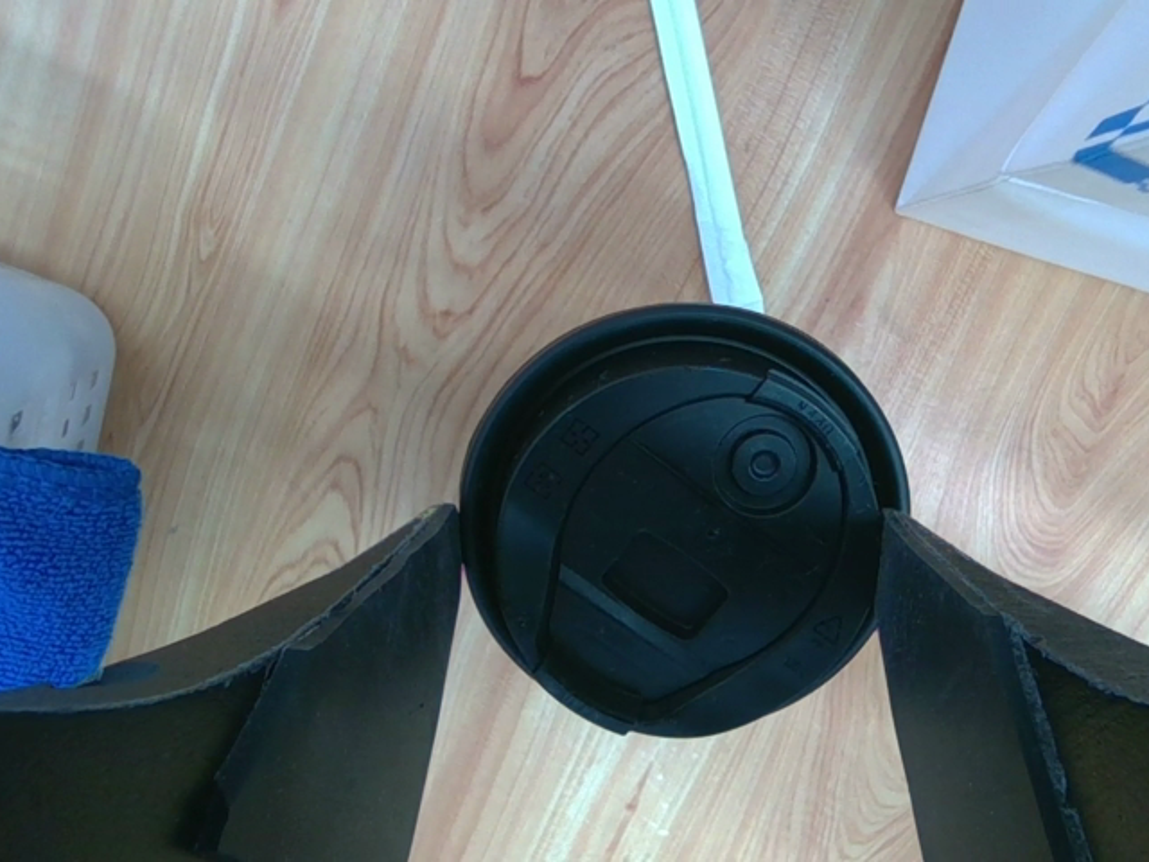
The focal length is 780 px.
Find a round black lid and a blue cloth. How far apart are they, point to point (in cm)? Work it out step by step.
Round black lid: at (684, 471), depth ≈ 13.7 cm
Blue cloth: at (20, 516), depth ≈ 13.0 cm
Gap across the image ≈ 11.3 cm
Depth gap = 13.7 - 13.0 = 0.7 cm
Total distance = √(gap across the image² + depth gap²) = √(11.3² + 0.7²) = 11.3 cm
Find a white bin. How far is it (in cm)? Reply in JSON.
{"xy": [4, 333], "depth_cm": 15.6}
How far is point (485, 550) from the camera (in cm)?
14.4
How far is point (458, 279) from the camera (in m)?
0.23
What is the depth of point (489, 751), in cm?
26.9
